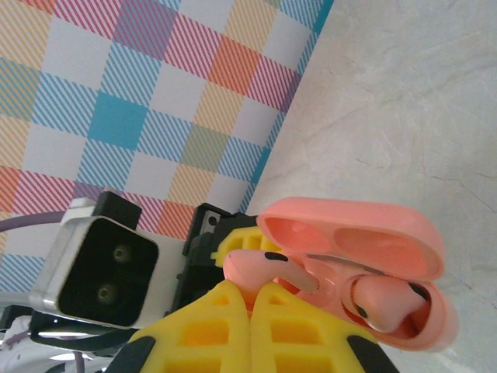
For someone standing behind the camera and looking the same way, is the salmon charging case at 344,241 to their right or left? Right.
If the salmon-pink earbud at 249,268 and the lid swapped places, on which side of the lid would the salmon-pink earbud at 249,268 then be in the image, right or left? Right.
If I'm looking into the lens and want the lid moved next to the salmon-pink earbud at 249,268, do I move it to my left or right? Right.
